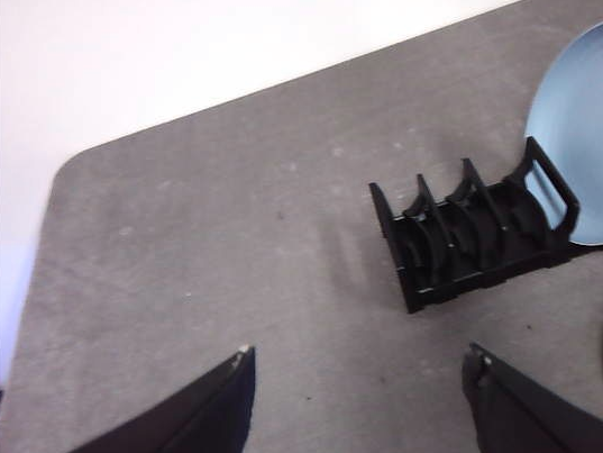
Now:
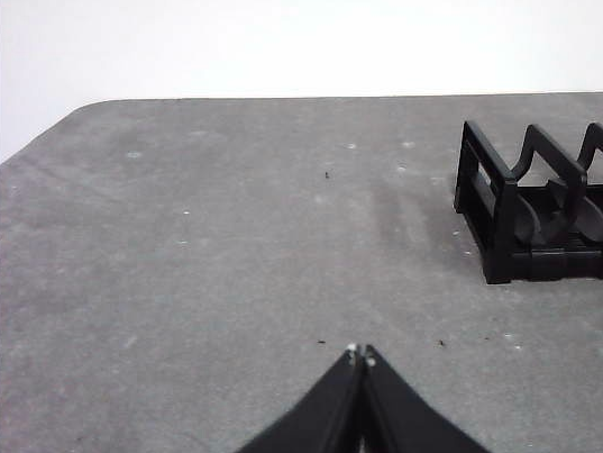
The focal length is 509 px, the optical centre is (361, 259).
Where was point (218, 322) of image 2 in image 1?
hidden
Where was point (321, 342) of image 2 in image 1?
[309, 398]
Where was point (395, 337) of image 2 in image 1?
[353, 382]
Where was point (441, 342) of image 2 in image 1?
[382, 378]
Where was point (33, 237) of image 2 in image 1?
[95, 350]
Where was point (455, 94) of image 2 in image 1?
[371, 52]
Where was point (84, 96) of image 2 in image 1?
[53, 157]
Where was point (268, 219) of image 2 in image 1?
[248, 285]
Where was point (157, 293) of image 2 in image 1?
hidden
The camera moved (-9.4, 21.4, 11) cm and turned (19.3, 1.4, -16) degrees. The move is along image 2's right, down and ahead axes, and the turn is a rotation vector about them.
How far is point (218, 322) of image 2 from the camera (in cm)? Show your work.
Match in image 1: hidden, so can't triangulate
Depth ~ 32.4 cm
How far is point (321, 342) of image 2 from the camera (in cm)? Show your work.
Match in image 1: (309, 398)
Lens distortion: small
With the camera's turn undone = (309, 398) rotated by (-19.3, -1.4, 16) degrees = (218, 581)
Parallax in y = 581 - 342 = 239 px
Pixels from centre = 581 - 259 = 322 px
Depth = (focal length * move down - pixels from centre * move ahead) / parallax = (509 * 21.4 - 322 * 11) / 239 = (10892.6 - 3542) / 239 = 7350.6 / 239 = 30.8 cm
